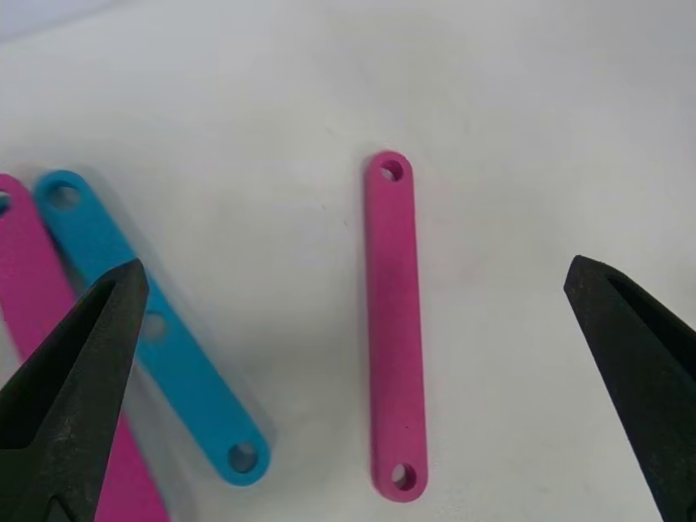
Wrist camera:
In a right-to-left scan of the image, is the blue bar @ column 158, row 334 met before or after the midpoint?
[1] after
[2] before

[1]

Is the list [the lone pink bar @ column 395, row 326, the blue bar @ column 158, row 334] already sorted by image x from largest to smallest, with x growing rightward?
[1] yes
[2] no

[1]

